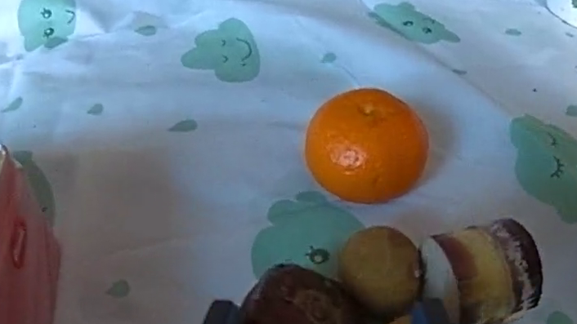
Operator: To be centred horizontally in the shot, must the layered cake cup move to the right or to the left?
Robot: left
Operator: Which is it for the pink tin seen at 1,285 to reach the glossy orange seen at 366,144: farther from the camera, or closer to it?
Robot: farther
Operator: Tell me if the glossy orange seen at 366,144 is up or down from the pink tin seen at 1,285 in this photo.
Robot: up
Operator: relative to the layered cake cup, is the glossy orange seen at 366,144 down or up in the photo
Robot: up
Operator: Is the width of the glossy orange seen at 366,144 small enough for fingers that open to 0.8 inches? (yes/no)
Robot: No
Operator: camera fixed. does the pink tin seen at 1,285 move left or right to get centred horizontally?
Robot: right
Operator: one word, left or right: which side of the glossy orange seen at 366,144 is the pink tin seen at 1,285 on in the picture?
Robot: left
